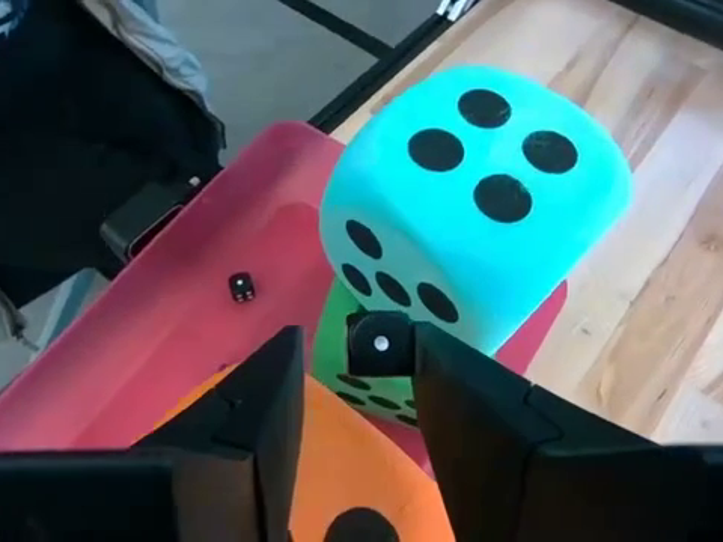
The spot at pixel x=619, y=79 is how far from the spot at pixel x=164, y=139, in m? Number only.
0.459
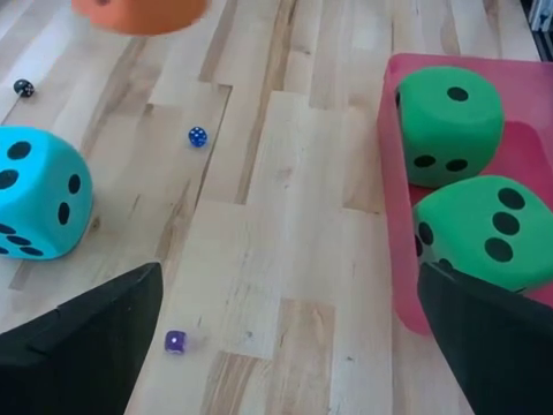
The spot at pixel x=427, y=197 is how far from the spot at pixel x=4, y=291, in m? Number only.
0.334
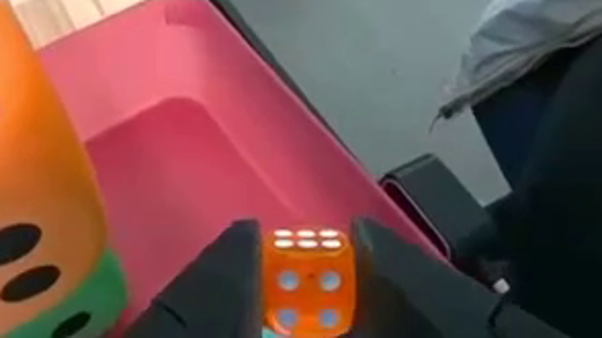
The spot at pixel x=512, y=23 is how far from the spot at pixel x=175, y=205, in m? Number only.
0.510
